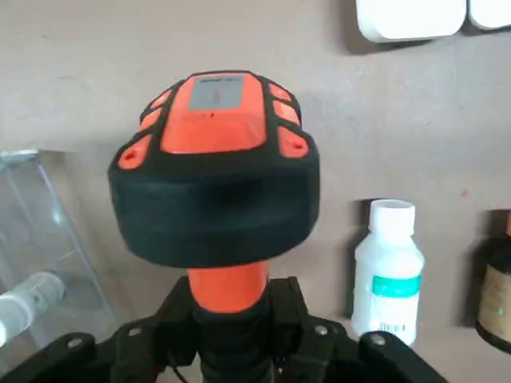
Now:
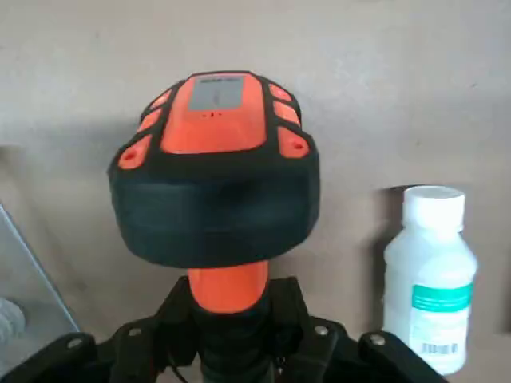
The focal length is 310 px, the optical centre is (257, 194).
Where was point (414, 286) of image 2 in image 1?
[375, 277]
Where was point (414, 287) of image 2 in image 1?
[375, 278]
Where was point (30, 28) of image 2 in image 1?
[92, 69]
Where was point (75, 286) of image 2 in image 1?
[108, 268]
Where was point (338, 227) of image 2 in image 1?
[321, 229]
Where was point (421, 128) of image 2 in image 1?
[387, 154]
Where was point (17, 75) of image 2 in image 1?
[79, 102]
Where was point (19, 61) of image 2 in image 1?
[81, 92]
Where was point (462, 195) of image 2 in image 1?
[413, 207]
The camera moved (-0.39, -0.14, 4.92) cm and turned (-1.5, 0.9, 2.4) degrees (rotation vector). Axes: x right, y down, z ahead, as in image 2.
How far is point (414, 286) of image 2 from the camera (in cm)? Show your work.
Same point in image 1: (375, 277)
Lens distortion: small
Corrected for the turn = (375, 277) rotated by (1.5, -0.9, -2.4) degrees = (372, 263)
Parallax in x = 372 - 414 = -42 px
Pixels from centre = 372 - 257 = 115 px
Depth = (focal length × move right - pixels from centre × move ahead) / parallax = (310 × (-0.39) - 115 × 4.92) / (-42) = (-120.9 - 565.8) / (-42) = -686.7 / (-42) = 16.4 cm
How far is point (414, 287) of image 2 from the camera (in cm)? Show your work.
Same point in image 1: (375, 278)
Lens distortion: small
Corrected for the turn = (375, 278) rotated by (1.5, -0.9, -2.4) degrees = (372, 264)
Parallax in x = 372 - 414 = -42 px
Pixels from centre = 372 - 257 = 115 px
Depth = (focal length × move right - pixels from centre × move ahead) / parallax = (310 × (-0.39) - 115 × 4.92) / (-42) = (-120.9 - 565.8) / (-42) = -686.7 / (-42) = 16.4 cm
